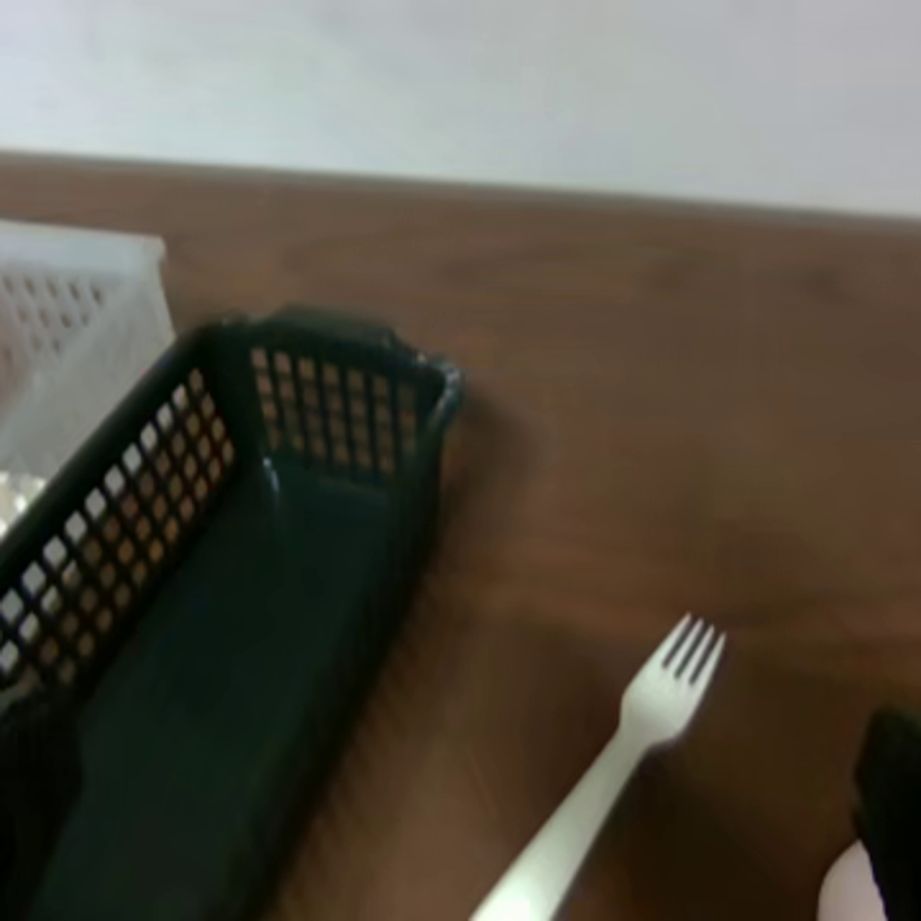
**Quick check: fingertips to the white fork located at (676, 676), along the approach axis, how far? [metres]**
0.195 m

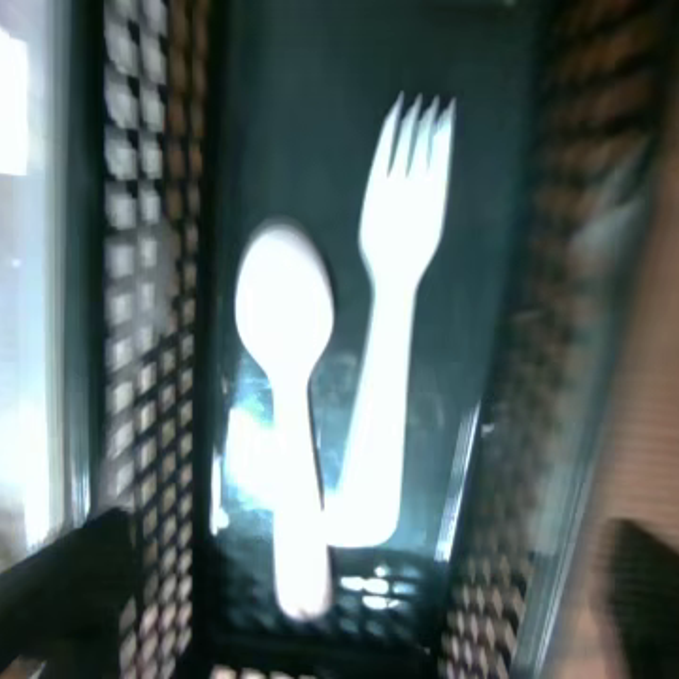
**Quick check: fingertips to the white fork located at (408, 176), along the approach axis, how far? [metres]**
0.137 m

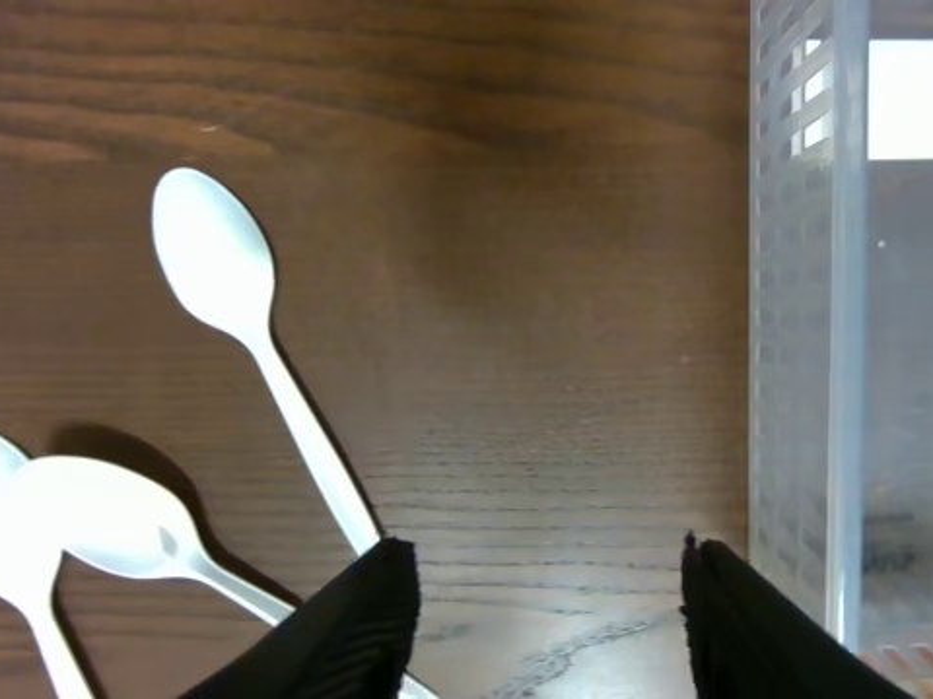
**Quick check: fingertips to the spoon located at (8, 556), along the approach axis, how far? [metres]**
0.098 m

